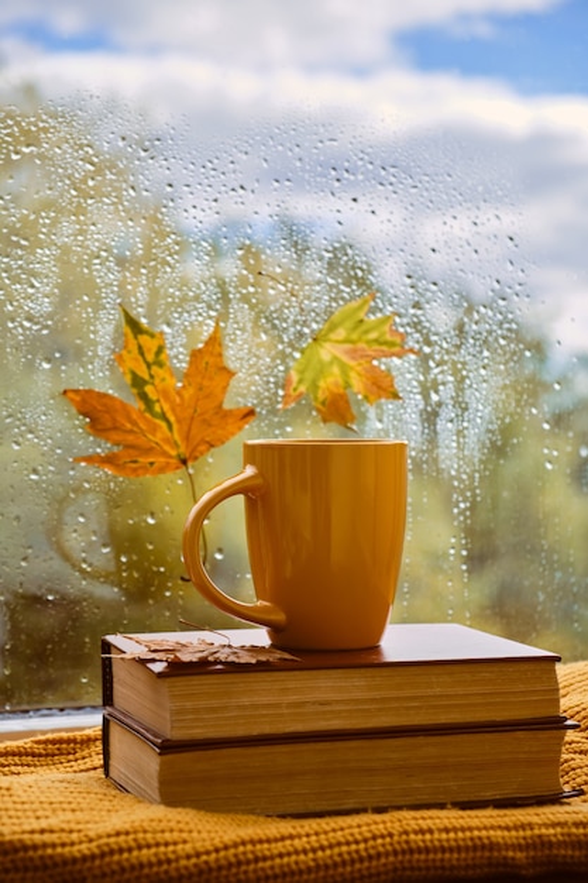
- For my depth test, please say which of the mug handle at (198, 566) and the surface at (315, 208) is the farther object.
= surface at (315, 208)
- For my depth test, please say which of the stack of book at (332, 721) and the orange maple leaf at (161, 406) is the farther object.
= orange maple leaf
- For my depth test, please say which of the surface at (145, 124) and the dried leaf fragment on book at (202, 652) is the farther object.
= surface at (145, 124)
- For my depth test, please say which of the surface at (35, 90) and the yellow ceramic mug at (313, 540) is the farther object.
= surface at (35, 90)
- What distance separates the surface at (365, 107) from the camera in centimeters? Just the number.
= 134.7
- Please determine how far apart the yellow ceramic mug at (313, 540) and the orange maple leaf at (161, 406) are. (in centimeters) Just the number.
= 15.7
- distance from the surface at (315, 208) to the stack of book at (332, 721) in centimeters? Just the number.
= 55.1
- Kindly provide the distance between the dried leaf fragment on book at (202, 652) and the mug handle at (198, 566). (in centimeters) Just the number.
= 5.7
